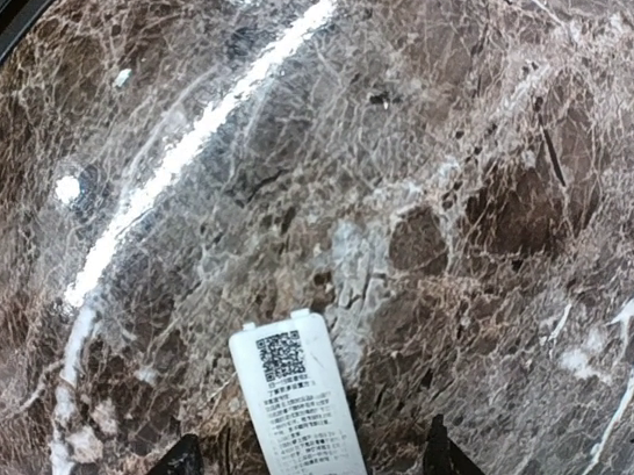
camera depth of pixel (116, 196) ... 3.6 inches
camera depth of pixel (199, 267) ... 3.6 inches
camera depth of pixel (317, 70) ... 3.7 inches
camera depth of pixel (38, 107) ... 3.5 inches
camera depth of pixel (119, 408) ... 3.6 inches
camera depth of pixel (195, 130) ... 3.6 inches
